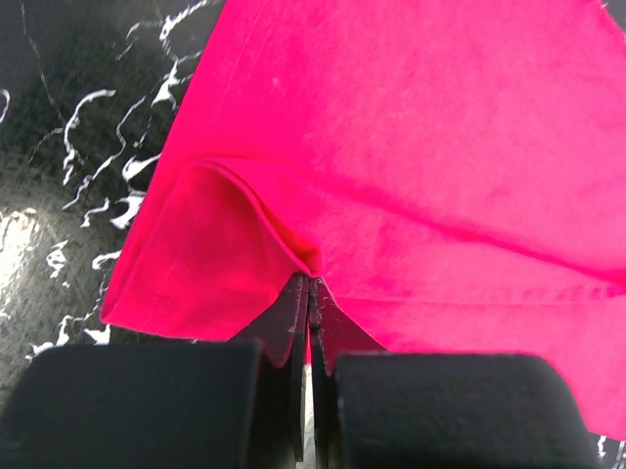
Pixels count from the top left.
Say the depth of the spot at pixel (444,233). Report lengths in cm. Don't use digits.
Twenty-two centimetres.
distance from camera to the spot at pixel (153,22) (cm)? Don't use digits.
Fifteen centimetres.
How far apart are the spot at pixel (408,159) and the spot at pixel (482,283) in real space, point to point (cm)? Don't use digits.
Nine centimetres.
